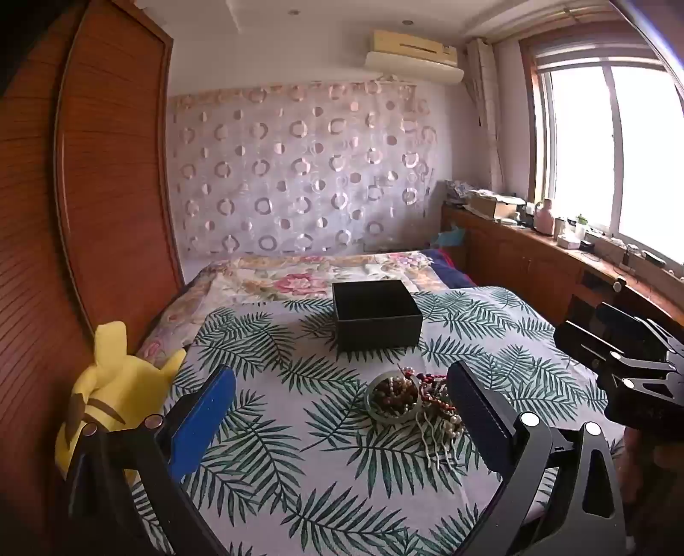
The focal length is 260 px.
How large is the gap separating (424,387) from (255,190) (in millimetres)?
2100

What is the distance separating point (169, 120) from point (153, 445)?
2558 millimetres

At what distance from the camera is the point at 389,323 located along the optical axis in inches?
14.65

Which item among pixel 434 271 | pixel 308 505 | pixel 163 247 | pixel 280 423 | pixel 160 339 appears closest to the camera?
pixel 308 505

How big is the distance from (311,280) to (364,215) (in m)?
1.13

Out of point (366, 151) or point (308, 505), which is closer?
point (308, 505)

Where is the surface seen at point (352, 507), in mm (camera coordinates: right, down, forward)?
(10, 201, 183)

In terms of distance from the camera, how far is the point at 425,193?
2.19 metres

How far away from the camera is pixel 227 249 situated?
7.013 feet

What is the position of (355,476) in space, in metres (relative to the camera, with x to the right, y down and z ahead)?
(0.013, 0.184, 0.215)

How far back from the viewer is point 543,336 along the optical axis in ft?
1.27

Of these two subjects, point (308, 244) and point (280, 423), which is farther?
point (308, 244)

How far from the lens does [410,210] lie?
2.23 meters

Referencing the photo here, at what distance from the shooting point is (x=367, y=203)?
2176mm

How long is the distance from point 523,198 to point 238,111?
243.5cm

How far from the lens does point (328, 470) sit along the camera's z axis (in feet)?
0.73

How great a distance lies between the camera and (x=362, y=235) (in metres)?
2.30

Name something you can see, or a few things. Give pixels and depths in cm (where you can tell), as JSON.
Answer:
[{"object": "dish", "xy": [391, 400], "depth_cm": 28.8}, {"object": "wooden wardrobe", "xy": [85, 193]}, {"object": "leaf-print cloth", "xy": [299, 462], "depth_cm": 22.9}, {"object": "pearls", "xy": [455, 421]}, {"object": "yellow plush toy", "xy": [106, 385]}]
